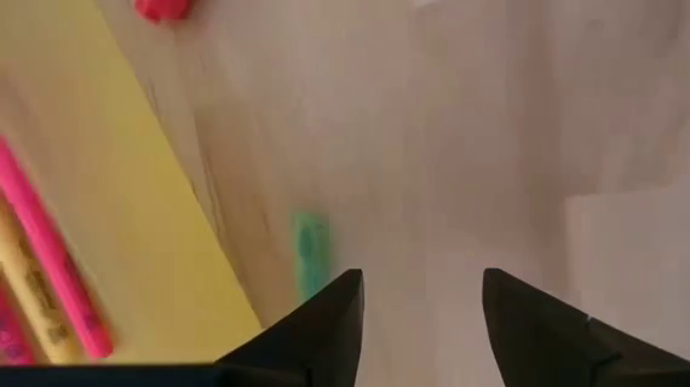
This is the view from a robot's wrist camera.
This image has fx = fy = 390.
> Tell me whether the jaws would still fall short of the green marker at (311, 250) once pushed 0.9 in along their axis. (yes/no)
yes
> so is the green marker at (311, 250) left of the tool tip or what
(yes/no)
yes
